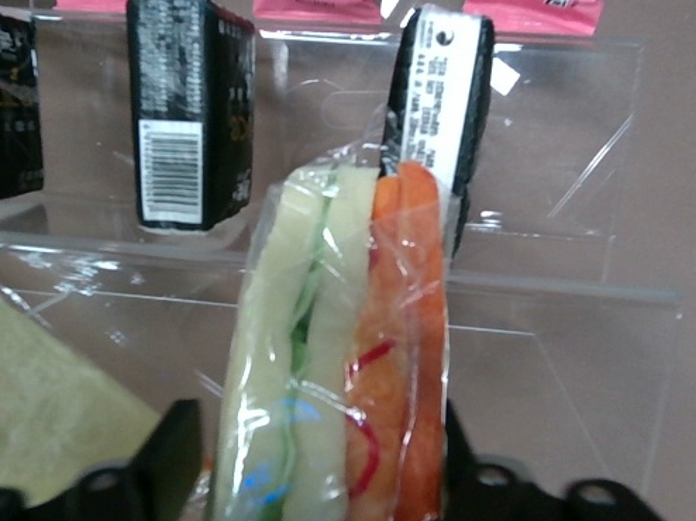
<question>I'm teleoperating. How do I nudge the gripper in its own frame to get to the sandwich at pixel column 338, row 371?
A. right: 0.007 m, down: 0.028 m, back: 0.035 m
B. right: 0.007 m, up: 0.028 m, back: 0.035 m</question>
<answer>B</answer>
